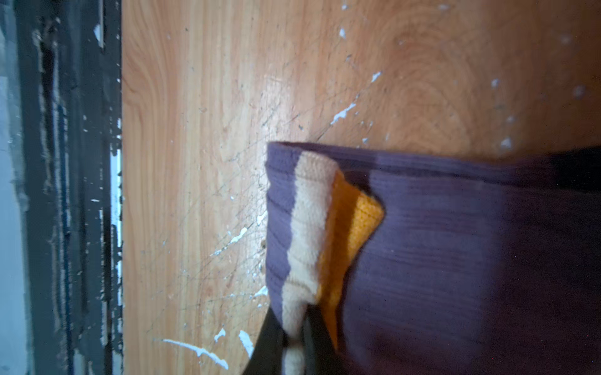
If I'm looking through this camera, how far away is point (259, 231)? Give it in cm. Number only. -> 11
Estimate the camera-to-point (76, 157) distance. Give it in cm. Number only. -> 16
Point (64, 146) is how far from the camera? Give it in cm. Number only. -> 16
